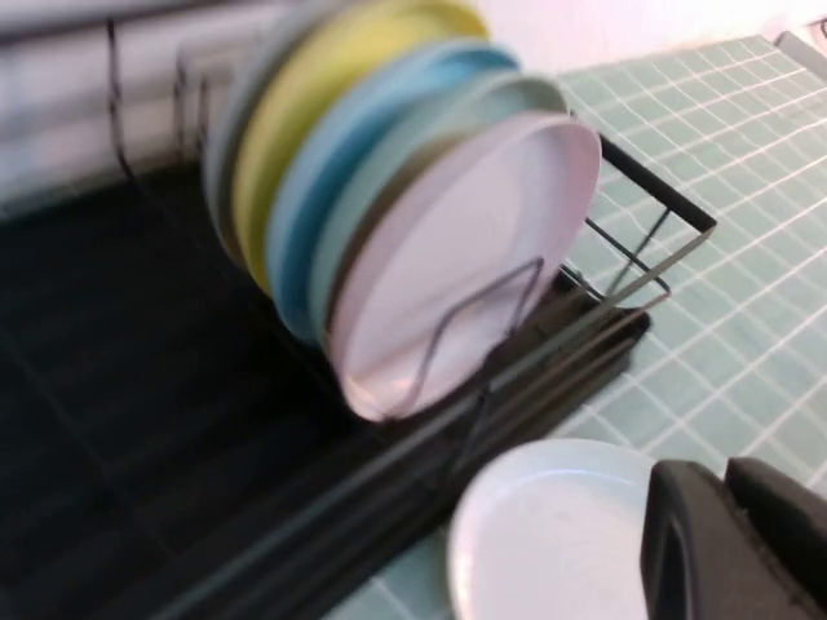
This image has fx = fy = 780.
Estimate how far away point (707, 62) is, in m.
1.00
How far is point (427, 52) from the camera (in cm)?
37.1
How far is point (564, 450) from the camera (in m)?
0.48
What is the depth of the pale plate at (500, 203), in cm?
37.8
